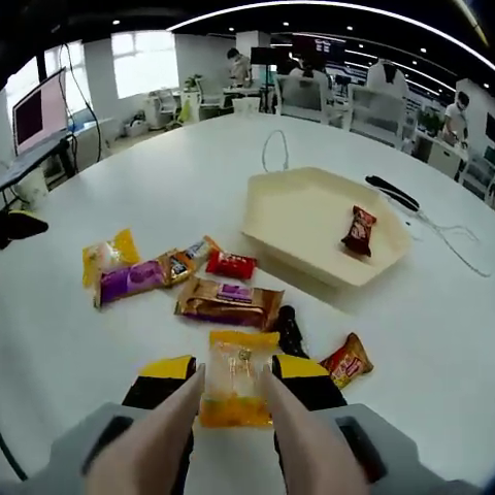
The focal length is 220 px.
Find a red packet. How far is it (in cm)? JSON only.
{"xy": [229, 265], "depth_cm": 19.7}
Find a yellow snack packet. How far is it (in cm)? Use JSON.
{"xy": [232, 401], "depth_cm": 11.7}
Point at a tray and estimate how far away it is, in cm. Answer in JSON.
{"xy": [298, 210], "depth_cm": 26.6}
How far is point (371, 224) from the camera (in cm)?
23.4
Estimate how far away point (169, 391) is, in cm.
6.8
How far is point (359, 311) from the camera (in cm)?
16.9
